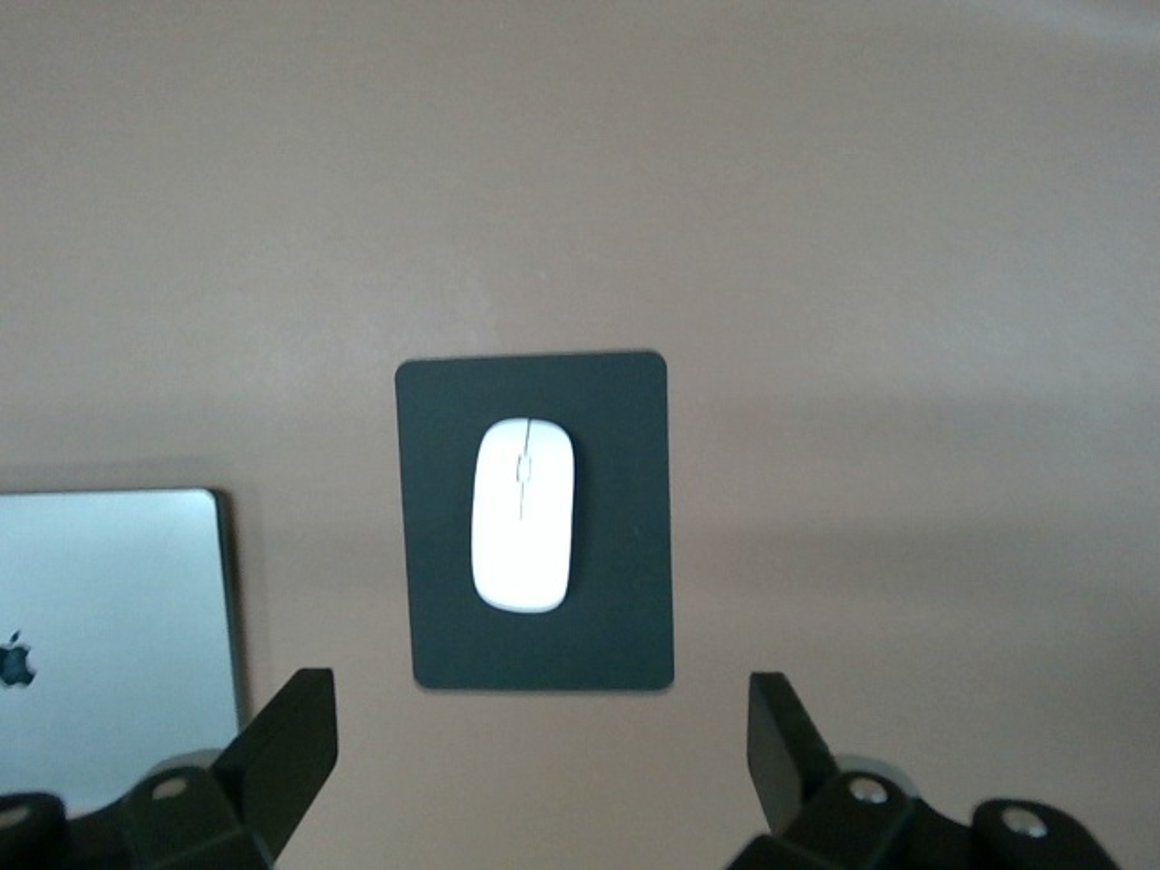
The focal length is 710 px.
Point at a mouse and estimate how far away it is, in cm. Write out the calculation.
Location: (522, 517)
Edges: (522, 419), (522, 611)
Apparent size = 611 − 419 = 192 px
True size ≈ 11.3 cm
Depth = focal length × true size ÷ apparent size = 710 × 11.3 ÷ 192 = 41.8 cm
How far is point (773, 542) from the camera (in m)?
0.42
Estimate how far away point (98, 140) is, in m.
0.43
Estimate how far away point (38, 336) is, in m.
0.44
